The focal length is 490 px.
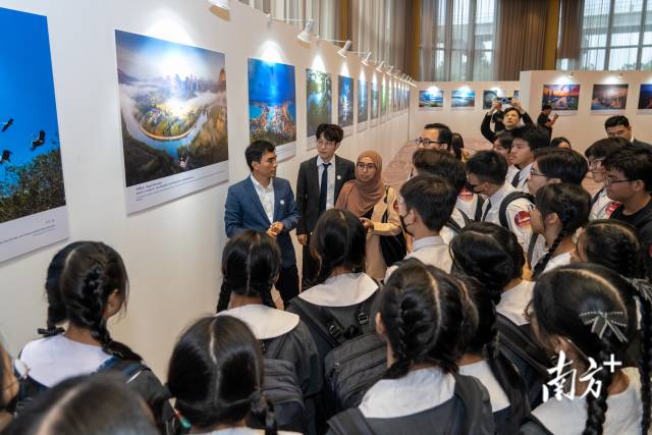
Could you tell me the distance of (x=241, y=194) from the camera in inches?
159

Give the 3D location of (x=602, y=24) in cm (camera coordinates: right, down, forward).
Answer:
(1386, -965, 2455)

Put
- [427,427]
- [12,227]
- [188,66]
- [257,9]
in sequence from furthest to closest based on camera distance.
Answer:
[257,9]
[188,66]
[12,227]
[427,427]

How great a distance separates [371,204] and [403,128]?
2074cm

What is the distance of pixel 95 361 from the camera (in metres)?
1.66

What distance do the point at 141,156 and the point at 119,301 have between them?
4.90 ft

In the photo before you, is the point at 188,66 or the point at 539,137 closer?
the point at 188,66

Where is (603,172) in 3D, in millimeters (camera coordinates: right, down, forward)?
(2335, -377, 4121)

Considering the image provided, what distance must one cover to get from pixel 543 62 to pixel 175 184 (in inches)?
1051

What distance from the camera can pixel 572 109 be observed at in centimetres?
1938

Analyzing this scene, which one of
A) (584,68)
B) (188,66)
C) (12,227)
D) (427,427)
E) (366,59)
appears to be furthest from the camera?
(584,68)

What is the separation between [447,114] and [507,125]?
64.7 ft

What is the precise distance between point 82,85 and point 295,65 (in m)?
3.94

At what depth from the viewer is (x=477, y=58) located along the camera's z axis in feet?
86.7

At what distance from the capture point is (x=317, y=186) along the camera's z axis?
16.3ft

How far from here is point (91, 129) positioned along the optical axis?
2.62m

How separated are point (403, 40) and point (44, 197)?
81.4 feet

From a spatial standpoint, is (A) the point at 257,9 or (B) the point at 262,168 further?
(A) the point at 257,9

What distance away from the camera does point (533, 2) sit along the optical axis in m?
25.4

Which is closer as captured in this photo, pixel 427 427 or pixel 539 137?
pixel 427 427

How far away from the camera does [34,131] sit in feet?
7.23

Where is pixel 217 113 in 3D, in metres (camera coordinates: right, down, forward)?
(-0.90, -0.86, 4.07)

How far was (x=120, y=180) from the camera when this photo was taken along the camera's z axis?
9.55 ft
